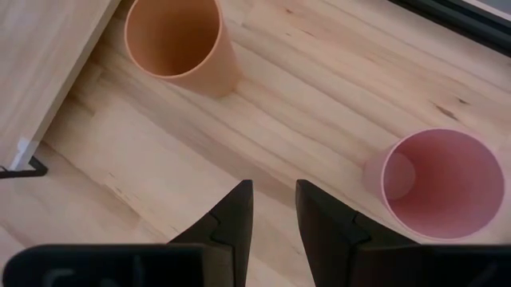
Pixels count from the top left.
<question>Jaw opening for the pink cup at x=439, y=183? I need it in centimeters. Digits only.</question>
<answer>9.1</answer>
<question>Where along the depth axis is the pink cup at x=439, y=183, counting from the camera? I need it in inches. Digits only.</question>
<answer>9.6</answer>
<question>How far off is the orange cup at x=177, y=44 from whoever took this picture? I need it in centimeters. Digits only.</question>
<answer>27.0</answer>
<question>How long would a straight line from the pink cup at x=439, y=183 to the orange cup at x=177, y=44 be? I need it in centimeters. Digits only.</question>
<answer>29.5</answer>
